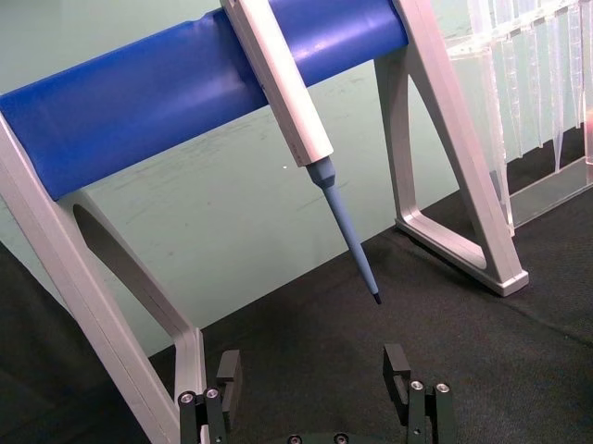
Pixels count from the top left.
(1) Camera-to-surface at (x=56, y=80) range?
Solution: The surface at (x=56, y=80) is at a depth of 22.8 centimetres.
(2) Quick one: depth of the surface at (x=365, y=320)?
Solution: The distance from the camera to the surface at (x=365, y=320) is 31.6 centimetres.
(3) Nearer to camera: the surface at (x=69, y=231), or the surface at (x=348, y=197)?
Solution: Weighing the surface at (x=69, y=231) against the surface at (x=348, y=197) for camera distance, the nearer is the surface at (x=69, y=231).
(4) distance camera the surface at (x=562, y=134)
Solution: In this image, the depth of the surface at (x=562, y=134) is roughly 45.6 centimetres.
